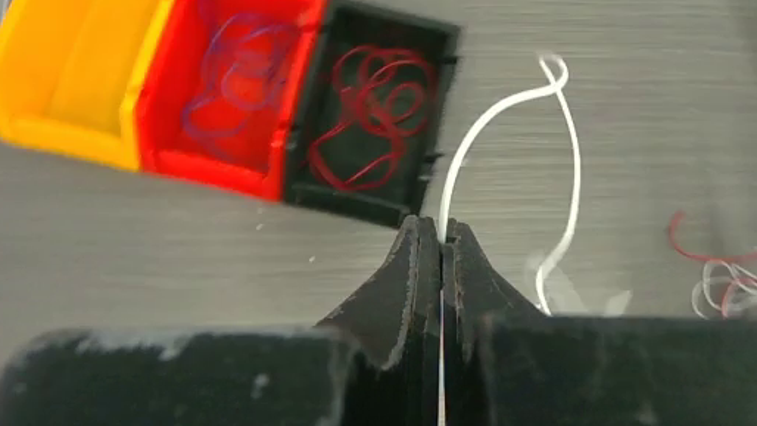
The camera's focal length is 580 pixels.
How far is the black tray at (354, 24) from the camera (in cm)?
50.0
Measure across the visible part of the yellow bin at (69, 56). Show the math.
True size: about 11.9 cm
Edges: (0, 26), (149, 61)
Size in pixels = sqrt((149 - 0)^2 + (61 - 26)^2) = 153 px
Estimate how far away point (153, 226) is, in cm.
51.0
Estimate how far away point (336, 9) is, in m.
0.494
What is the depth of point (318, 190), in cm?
48.8
